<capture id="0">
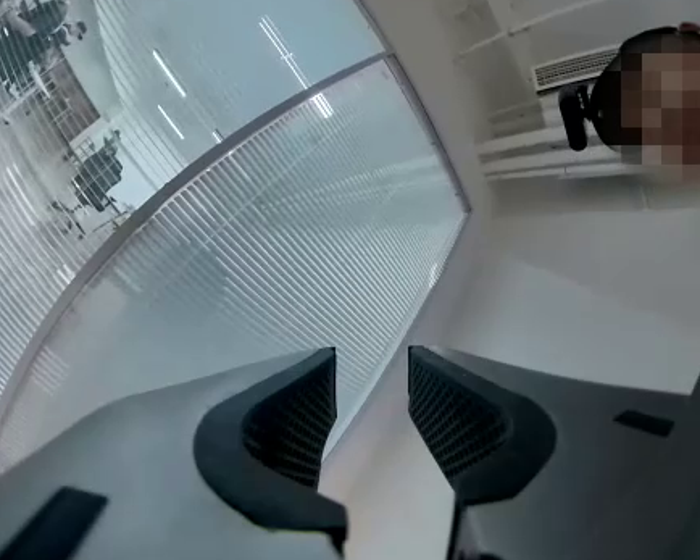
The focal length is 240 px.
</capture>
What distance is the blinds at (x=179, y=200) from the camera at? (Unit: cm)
53.8 cm
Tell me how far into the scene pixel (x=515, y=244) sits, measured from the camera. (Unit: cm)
130.8 cm
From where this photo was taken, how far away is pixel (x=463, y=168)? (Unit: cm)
120.4 cm
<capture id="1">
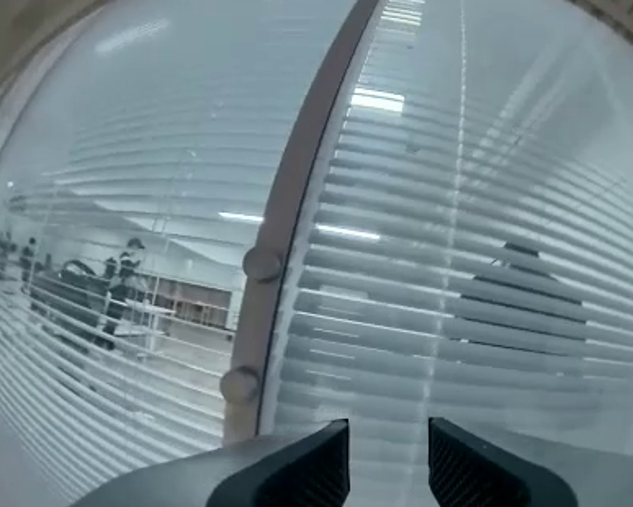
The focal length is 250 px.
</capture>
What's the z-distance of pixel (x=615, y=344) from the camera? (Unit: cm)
14.4 cm
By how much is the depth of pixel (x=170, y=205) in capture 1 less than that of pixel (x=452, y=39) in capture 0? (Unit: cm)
74.1 cm
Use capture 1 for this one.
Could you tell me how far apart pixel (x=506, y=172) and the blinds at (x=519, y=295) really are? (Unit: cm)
14.5 cm
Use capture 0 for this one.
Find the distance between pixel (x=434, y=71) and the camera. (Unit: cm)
95.5 cm
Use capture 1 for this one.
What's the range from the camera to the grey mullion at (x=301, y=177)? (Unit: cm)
22.5 cm
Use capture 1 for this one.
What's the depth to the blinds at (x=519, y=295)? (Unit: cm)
18.7 cm
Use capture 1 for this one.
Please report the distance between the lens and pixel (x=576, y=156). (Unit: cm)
21.9 cm
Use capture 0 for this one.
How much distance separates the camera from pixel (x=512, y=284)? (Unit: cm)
118.7 cm
